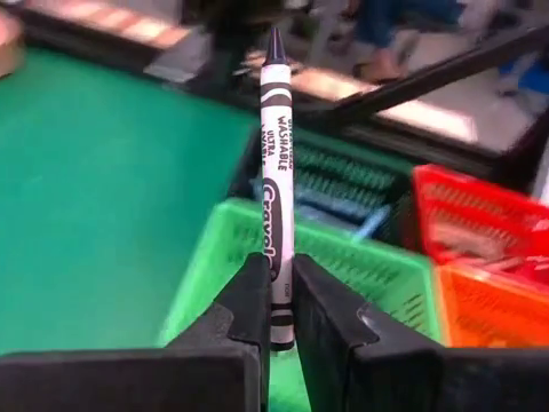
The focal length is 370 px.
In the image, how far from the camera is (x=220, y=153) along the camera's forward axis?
0.374 m

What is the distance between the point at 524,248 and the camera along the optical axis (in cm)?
36.7

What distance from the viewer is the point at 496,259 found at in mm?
355

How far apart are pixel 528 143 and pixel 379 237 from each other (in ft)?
0.695

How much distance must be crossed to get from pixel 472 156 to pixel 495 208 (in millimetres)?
128

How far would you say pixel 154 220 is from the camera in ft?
0.974

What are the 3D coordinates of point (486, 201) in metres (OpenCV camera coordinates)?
(0.192, -0.004, 0.351)

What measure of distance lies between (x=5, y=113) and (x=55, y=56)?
12.6 centimetres

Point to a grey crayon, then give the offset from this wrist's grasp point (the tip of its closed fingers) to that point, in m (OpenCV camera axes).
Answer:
[273,172], offset (-0.002, -0.029, -0.011)

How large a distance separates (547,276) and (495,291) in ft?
0.409

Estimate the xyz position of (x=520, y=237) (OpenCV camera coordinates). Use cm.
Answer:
(23.2, 3.0, 36.5)

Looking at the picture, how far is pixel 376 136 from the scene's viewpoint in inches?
17.25

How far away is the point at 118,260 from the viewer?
0.861 ft

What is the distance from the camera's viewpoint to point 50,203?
27.9cm

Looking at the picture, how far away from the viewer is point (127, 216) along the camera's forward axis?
29.1cm

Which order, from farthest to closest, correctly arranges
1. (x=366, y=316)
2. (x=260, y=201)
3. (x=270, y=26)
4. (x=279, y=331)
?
(x=270, y=26) → (x=260, y=201) → (x=279, y=331) → (x=366, y=316)

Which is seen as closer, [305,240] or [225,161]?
[305,240]

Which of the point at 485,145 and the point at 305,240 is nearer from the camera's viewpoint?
the point at 305,240
